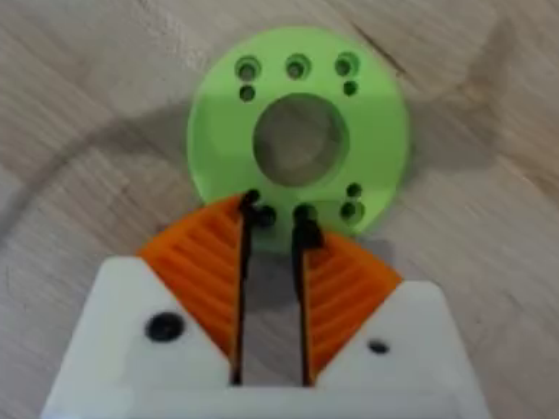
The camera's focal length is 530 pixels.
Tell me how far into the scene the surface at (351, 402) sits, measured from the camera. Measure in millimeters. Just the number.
104

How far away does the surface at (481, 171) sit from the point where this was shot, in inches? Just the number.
9.2

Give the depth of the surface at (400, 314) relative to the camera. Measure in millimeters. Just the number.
134

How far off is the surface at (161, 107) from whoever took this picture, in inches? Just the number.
8.4

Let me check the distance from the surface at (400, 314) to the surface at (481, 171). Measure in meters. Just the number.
0.123

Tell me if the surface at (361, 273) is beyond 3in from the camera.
Yep.

